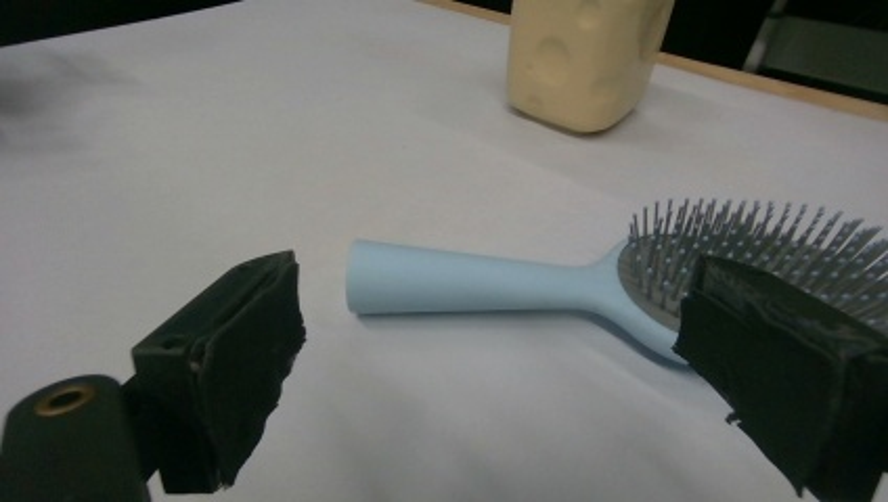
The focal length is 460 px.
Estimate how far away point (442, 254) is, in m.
0.188
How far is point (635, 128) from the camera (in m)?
0.320
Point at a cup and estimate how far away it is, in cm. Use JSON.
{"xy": [587, 63], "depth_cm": 27.3}
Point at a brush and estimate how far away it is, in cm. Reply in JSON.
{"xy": [503, 281], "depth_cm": 18.2}
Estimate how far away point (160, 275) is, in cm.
21.0
